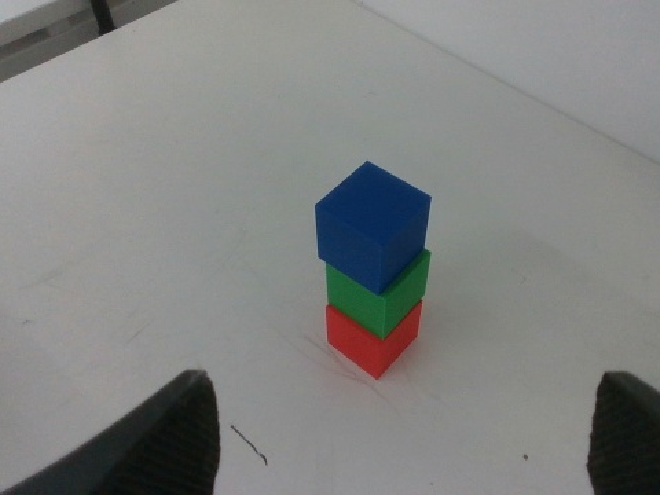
After going 0.5 m forward, am I still short of the blue cube at x=373, y=212?
=> No.
How far do the arm's fingertips sit from the green cube at x=377, y=310 in meters? Tell me briefly.
=> About 0.281 m straight-line.
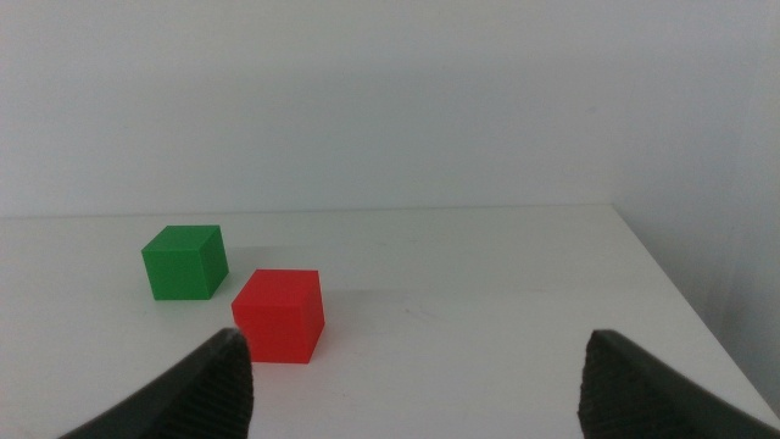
After going 0.6 m forward, am I still short of the green cube at x=185, y=260?
=> No.
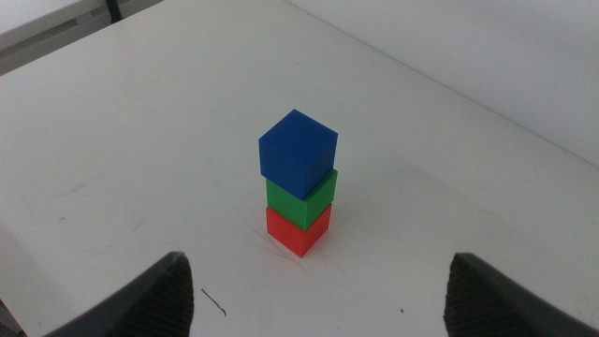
After going 0.35 m forward, am I still short of the blue cube at x=298, y=144?
=> No.
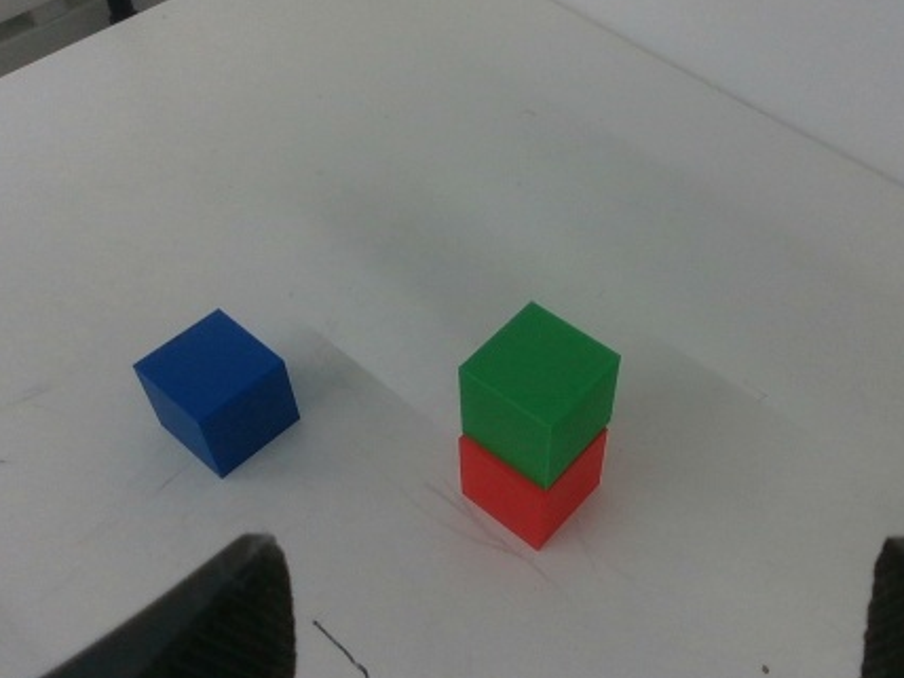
After going 0.2 m forward, am I still short of the blue cube at x=212, y=377?
=> Yes.
